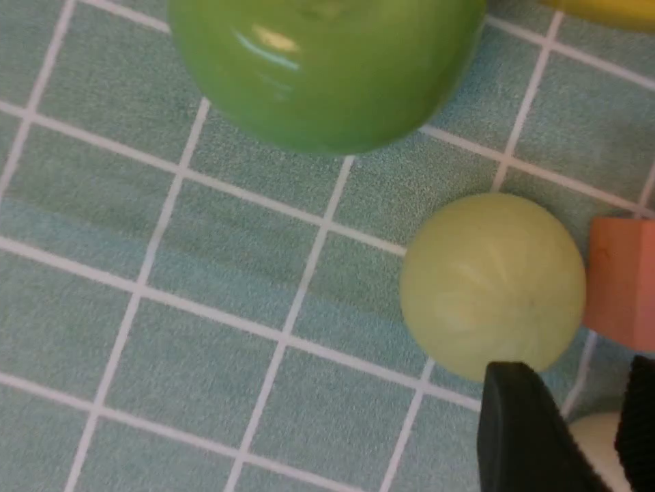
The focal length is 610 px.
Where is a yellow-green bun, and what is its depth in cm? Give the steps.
Position in the image: (492, 277)
Edge pixels: (401, 302), (583, 268)
Apparent size = sqrt((583 - 401)**2 + (302 - 268)**2) = 185 px
Physical size ~ 5.3 cm
Distance = focal length * physical size / apparent size = 610 * 5.3 / 185 = 17.5 cm
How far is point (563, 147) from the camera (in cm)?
20.2
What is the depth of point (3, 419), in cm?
19.4
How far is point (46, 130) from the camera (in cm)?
19.2
